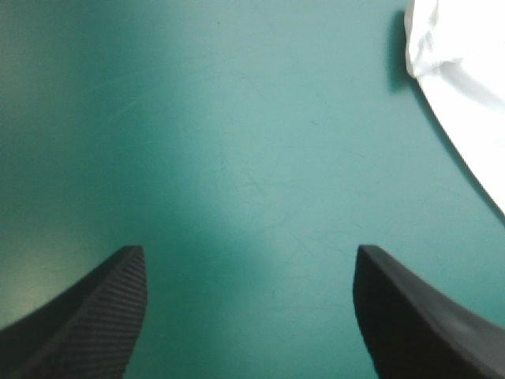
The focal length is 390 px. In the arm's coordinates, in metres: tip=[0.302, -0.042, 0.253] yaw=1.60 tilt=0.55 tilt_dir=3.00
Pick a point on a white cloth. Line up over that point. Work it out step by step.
White cloth: pixel (454, 53)
Spot straight below the gripper: (229, 253)
Error right in the image ≈ 0.173 m
Error up in the image ≈ 0.146 m
Image right, in the arm's axes = (cos(yaw), sin(yaw)) = (cos(1.60), sin(1.60)) = (-0.029, 1.000)
Image up, in the arm's axes = (-sin(yaw), cos(yaw)) = (-1.000, -0.029)
Move = error right * image right + error up * image up = 0.173 * (-0.029, 1.000) + 0.146 * (-1.000, -0.029) = (-0.151, 0.169) m
Goal = tip + move = (0.302, -0.042) + (-0.151, 0.169) = (0.151, 0.127) m
Distance to move = sqrt((-0.151)^2 + 0.169^2) = 0.227 m
Lined up already (within 0.02 m)? 0.227 >= 0.02, so no
